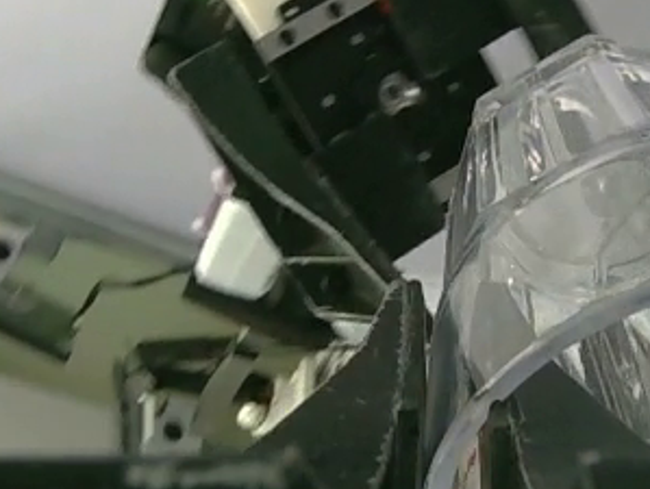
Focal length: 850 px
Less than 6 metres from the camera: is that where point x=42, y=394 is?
yes
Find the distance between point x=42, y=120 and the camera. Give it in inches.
approx. 34.6 inches
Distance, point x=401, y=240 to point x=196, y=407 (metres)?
approx. 0.839 metres
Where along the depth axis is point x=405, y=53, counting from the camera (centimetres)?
approx. 31.9 centimetres
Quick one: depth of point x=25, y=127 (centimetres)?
approx. 88.5 centimetres
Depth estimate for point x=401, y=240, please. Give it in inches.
approx. 12.7 inches
